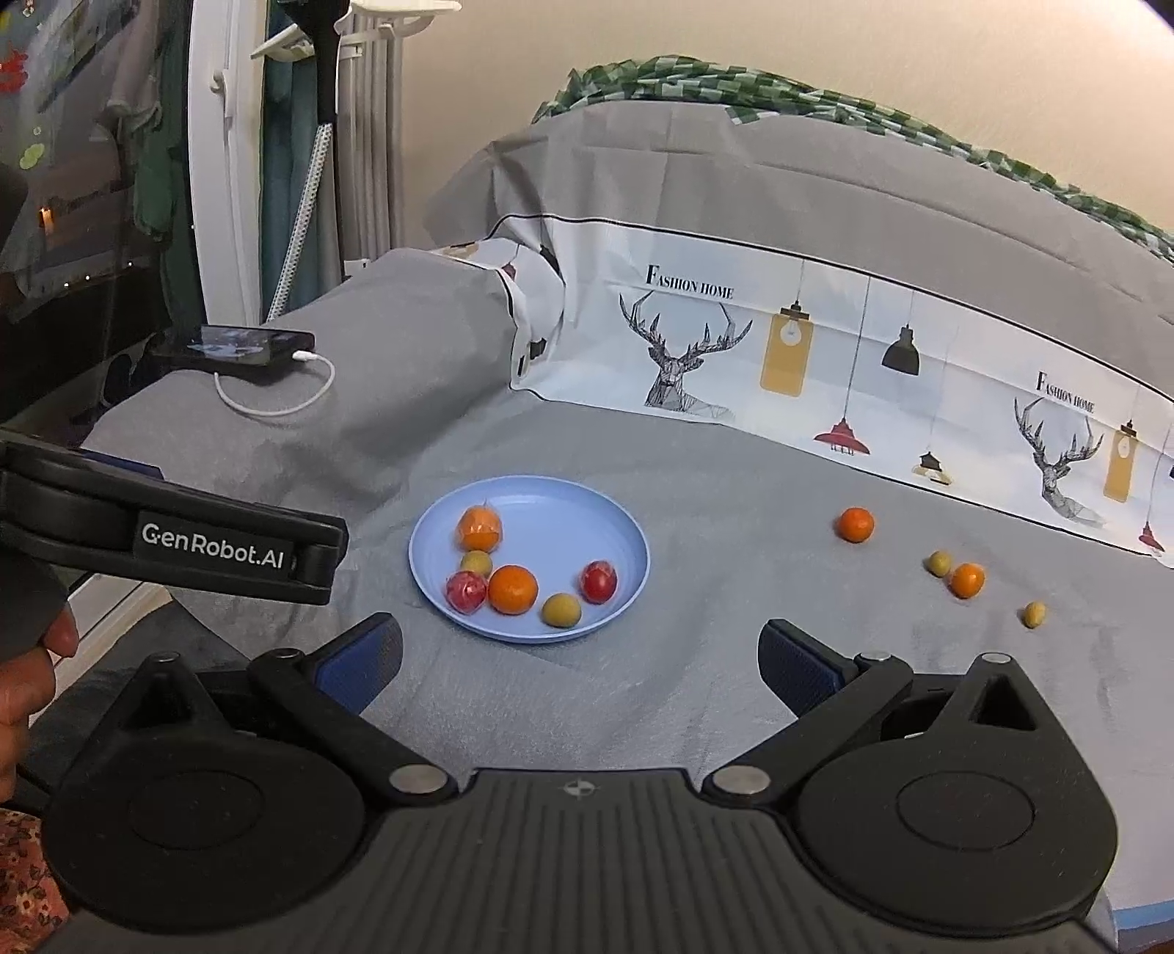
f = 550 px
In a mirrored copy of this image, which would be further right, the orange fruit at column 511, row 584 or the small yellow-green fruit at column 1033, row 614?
the orange fruit
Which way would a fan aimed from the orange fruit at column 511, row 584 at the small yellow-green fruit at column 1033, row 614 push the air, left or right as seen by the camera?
right
